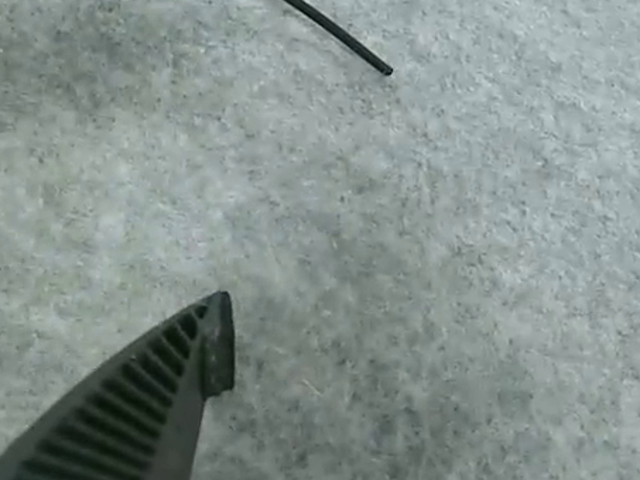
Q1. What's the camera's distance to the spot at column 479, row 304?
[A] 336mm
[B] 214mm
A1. B

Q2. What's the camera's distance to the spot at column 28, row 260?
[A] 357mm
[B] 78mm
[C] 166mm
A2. C

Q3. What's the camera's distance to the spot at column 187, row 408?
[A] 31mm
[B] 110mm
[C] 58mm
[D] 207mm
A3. B

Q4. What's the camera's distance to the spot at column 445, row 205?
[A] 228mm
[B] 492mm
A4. A

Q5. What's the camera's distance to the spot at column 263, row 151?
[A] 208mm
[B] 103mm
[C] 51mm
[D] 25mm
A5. A

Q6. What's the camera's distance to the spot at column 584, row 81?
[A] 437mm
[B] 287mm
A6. B

